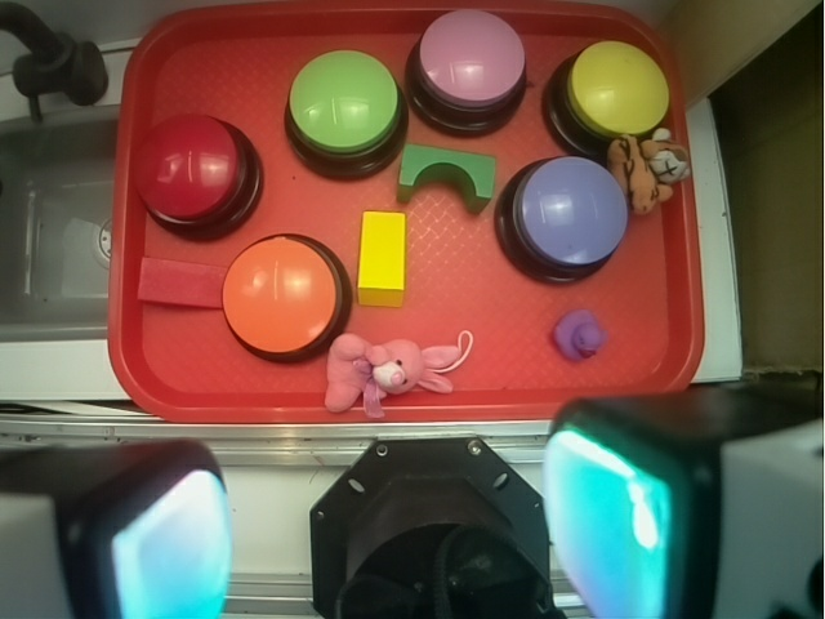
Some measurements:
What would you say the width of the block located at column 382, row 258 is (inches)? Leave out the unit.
1.2
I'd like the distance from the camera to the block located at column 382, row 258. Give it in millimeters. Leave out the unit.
278
